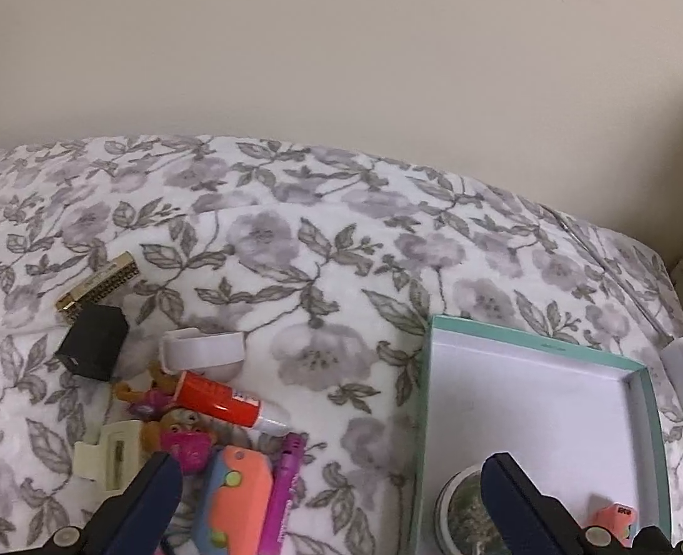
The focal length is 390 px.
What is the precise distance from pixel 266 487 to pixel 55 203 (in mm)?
425

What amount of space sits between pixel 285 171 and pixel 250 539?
0.372 m

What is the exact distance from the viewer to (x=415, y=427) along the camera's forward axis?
0.249m

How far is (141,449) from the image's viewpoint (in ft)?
0.619

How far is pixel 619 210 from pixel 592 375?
0.322 m

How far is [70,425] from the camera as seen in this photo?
21.4 centimetres

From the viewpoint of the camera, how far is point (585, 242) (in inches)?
16.70

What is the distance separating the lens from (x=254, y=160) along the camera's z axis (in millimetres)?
443

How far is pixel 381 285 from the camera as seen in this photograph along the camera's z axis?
1.081 feet

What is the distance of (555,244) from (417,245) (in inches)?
7.46

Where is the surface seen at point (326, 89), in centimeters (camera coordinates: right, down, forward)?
(-1.6, -23.5, 43.8)

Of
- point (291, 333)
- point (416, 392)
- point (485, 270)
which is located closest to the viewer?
point (416, 392)

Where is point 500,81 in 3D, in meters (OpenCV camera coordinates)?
(0.188, -0.244, 0.393)

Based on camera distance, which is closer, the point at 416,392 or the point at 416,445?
the point at 416,445

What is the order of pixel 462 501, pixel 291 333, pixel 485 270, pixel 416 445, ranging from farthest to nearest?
pixel 485 270 → pixel 291 333 → pixel 416 445 → pixel 462 501

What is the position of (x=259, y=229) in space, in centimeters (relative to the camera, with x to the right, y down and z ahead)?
(-7.7, -4.7, 35.6)

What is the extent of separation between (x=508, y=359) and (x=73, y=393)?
349mm

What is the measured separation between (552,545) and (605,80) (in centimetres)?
51.3

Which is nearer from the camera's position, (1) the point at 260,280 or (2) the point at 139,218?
(1) the point at 260,280

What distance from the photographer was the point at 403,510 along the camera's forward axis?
0.209 m

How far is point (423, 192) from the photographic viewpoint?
1.420ft

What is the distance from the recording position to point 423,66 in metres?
0.401

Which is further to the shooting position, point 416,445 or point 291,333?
point 291,333
